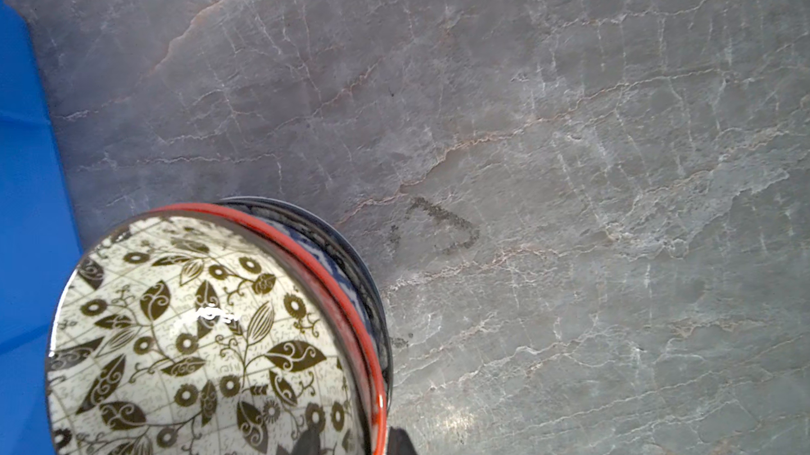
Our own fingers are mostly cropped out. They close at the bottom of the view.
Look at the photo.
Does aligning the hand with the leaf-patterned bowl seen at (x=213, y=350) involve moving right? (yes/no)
No
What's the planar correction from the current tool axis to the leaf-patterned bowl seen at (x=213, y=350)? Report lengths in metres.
Left: 0.059 m, down: 0.029 m
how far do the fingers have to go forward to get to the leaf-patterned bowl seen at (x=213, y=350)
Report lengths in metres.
0.067 m
